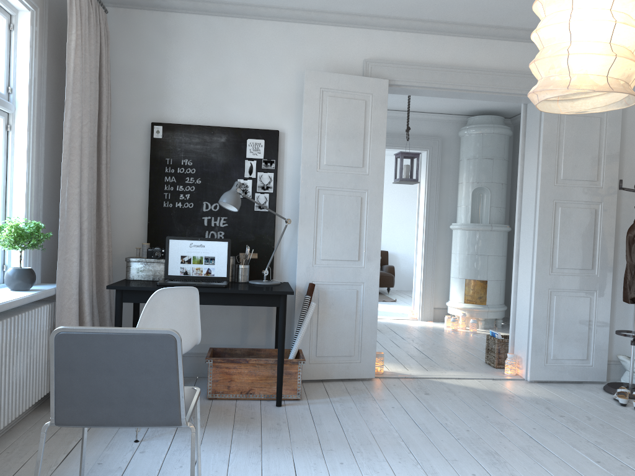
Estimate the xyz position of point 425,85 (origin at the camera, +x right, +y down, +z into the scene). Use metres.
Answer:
(0.85, -1.28, 4.33)

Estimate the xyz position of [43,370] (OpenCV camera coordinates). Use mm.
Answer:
(-1600, 715, 3213)

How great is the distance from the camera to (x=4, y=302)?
2593 millimetres

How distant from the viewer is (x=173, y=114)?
13.6ft

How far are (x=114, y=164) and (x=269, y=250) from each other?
4.35ft

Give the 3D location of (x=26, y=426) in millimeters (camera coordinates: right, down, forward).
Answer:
(-1614, 987, 3048)

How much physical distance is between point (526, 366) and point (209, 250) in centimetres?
274

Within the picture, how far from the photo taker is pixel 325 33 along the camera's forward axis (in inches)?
168

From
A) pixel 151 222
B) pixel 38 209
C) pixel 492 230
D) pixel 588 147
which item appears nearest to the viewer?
pixel 38 209

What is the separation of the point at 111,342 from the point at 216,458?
3.83 ft

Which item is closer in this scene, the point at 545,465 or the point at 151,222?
the point at 545,465

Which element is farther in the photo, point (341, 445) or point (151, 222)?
point (151, 222)

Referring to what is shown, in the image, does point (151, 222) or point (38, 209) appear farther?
point (151, 222)

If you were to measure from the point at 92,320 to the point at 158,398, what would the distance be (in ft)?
6.61

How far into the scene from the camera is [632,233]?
417 cm

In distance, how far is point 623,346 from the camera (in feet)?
15.1

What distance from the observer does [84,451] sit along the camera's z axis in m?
2.31

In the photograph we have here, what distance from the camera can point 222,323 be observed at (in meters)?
4.25

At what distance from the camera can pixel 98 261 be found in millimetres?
3823

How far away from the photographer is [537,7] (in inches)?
70.3

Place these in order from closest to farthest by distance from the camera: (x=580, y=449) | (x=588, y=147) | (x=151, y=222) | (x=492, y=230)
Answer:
(x=580, y=449) → (x=151, y=222) → (x=588, y=147) → (x=492, y=230)

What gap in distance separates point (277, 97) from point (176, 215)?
46.9 inches

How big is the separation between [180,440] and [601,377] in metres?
3.44
